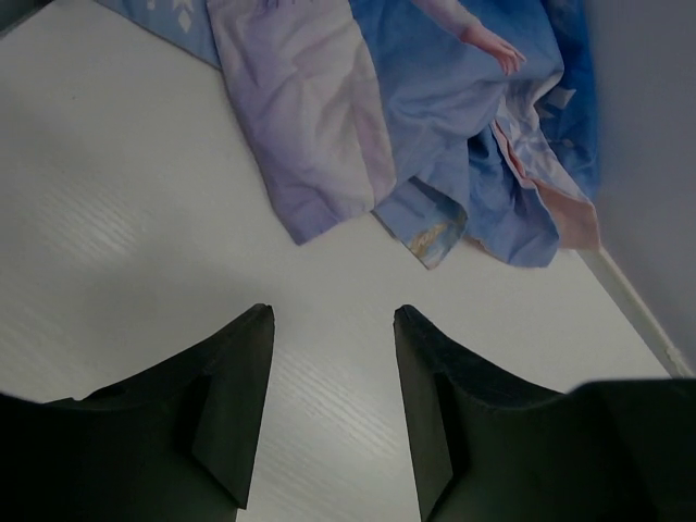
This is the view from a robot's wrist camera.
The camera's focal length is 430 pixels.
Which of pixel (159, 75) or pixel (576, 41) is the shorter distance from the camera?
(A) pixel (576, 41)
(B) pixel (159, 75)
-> B
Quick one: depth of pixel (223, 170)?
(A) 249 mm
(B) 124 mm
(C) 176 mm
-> A
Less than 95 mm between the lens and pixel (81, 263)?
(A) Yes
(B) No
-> B
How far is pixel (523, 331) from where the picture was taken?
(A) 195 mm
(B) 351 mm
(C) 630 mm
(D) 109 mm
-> B
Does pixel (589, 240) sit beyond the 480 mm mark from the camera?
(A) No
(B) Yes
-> A
